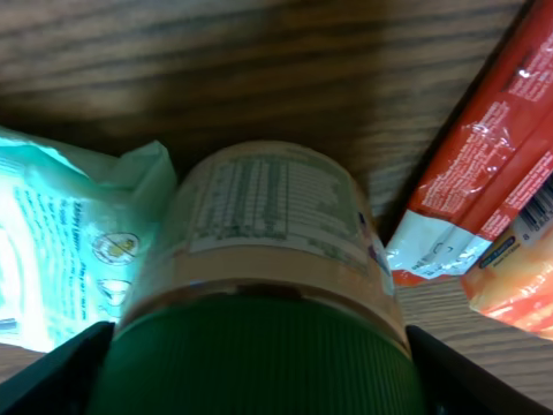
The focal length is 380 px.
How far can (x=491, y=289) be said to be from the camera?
0.120m

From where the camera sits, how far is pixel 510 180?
0.348ft

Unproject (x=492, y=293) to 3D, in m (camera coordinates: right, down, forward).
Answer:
(0.068, 0.027, 0.120)

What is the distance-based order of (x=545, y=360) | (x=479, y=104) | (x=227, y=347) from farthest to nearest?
1. (x=545, y=360)
2. (x=479, y=104)
3. (x=227, y=347)

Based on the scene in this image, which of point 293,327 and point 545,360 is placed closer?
point 293,327

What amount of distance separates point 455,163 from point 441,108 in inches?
0.62

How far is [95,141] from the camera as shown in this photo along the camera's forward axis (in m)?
0.115

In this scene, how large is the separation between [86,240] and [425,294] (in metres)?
0.126

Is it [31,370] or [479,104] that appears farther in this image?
[479,104]

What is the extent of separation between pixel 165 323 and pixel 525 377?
19.4cm

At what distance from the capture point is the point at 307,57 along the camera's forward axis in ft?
0.325

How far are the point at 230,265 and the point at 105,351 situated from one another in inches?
1.57

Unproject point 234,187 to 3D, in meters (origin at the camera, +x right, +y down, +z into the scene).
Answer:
(-0.011, -0.005, 0.092)

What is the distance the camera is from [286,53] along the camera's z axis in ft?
0.323

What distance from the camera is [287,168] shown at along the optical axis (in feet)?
0.326

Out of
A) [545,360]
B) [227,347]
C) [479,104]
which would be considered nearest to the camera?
[227,347]

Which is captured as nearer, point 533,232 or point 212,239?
point 212,239

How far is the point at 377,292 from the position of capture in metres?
0.078

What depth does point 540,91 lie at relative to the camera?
0.093 metres

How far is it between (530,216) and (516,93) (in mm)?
38

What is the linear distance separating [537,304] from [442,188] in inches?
1.89

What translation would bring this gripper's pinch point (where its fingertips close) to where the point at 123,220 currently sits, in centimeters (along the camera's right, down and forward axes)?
(-3.7, -3.1, 0.6)

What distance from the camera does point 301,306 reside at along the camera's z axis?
65 millimetres

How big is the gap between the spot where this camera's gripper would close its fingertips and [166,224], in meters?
0.039

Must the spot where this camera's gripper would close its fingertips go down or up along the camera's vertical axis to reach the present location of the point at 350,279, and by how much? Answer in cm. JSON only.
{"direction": "up", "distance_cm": 2.0}

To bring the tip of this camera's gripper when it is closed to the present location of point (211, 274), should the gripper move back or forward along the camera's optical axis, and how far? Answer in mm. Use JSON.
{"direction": "back", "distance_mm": 25}

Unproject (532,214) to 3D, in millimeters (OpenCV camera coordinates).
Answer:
(74, 2, 111)
